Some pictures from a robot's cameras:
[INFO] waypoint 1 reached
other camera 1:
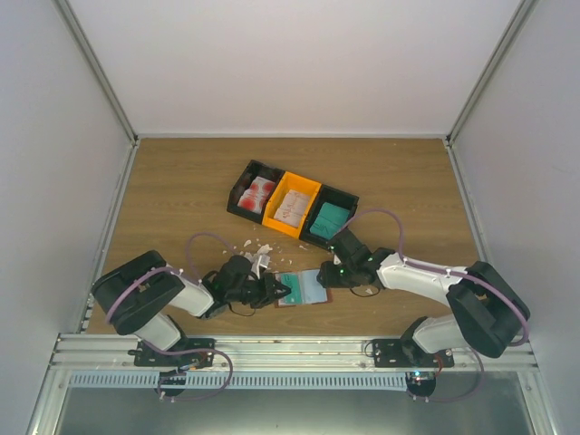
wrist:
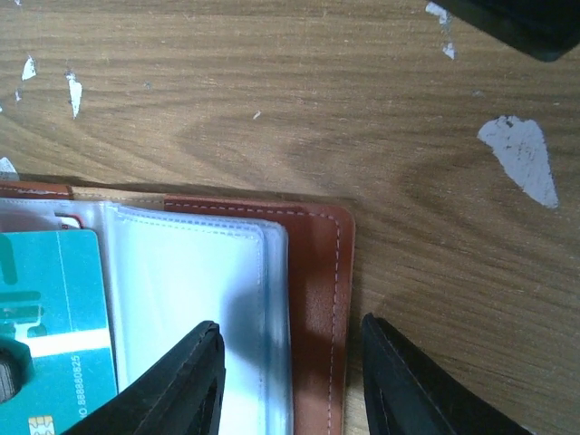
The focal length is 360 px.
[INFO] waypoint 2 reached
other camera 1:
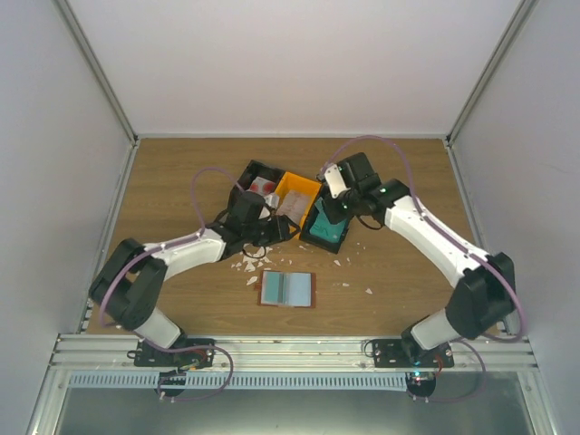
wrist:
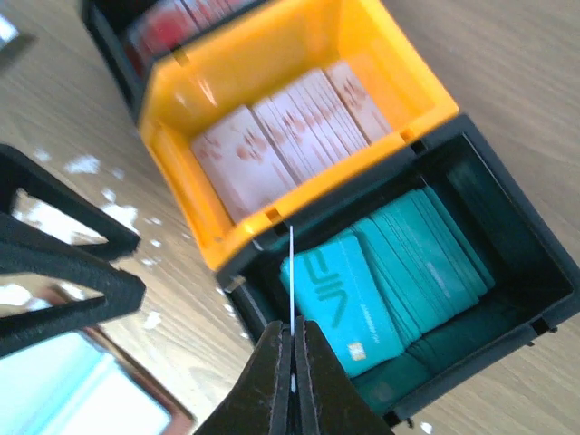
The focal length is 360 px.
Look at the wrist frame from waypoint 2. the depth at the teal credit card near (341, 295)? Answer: Depth: 24.6 centimeters.
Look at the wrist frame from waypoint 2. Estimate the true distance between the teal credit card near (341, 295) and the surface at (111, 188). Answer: Straight line: 20.4 centimeters.
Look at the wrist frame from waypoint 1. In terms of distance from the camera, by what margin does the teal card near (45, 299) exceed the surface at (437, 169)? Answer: 3.6 centimeters behind.
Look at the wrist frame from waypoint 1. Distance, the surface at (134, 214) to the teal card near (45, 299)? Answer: Around 4.6 centimeters, point to point.
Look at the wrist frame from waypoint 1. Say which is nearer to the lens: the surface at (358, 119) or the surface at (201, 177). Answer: The surface at (358, 119) is nearer the lens.
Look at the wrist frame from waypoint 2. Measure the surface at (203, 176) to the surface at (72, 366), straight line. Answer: That's roughly 16.8 centimeters.
